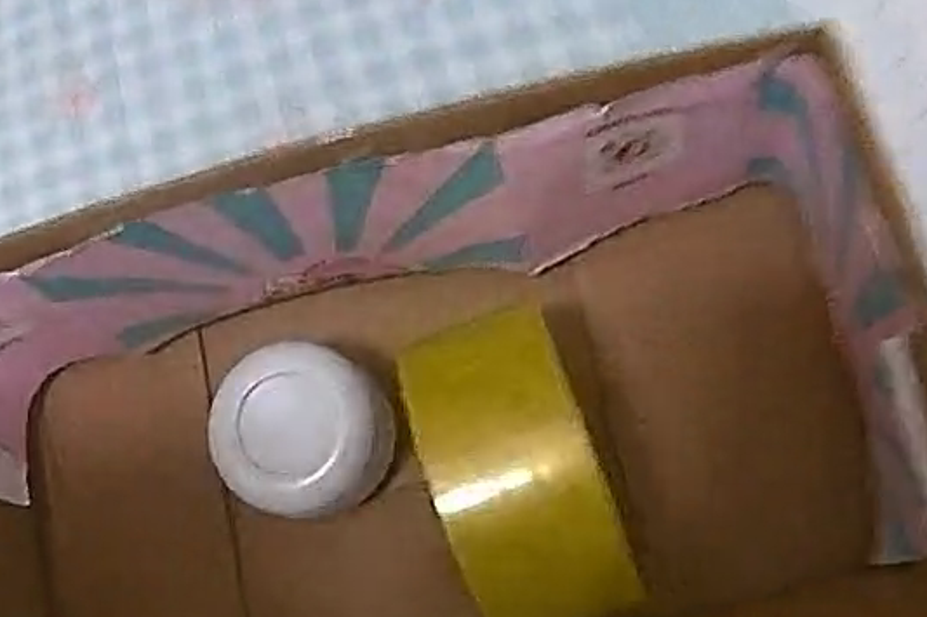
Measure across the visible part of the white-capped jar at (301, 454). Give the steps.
Actual size ~ 5.4 cm
Opposite edges: (301, 341), (301, 518)
Size in the image = 518 - 341 = 177 px
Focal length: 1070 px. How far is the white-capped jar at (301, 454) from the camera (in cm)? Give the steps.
Depth = focal length * actual size / size in the image = 1070 * 5.4 / 177 = 32.6 cm
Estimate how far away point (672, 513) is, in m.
0.330
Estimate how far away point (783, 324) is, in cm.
32.6
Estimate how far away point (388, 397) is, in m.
0.357
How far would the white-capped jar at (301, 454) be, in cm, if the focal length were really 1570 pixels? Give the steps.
Depth = focal length * actual size / size in the image = 1570 * 5.4 / 177 = 47.9 cm
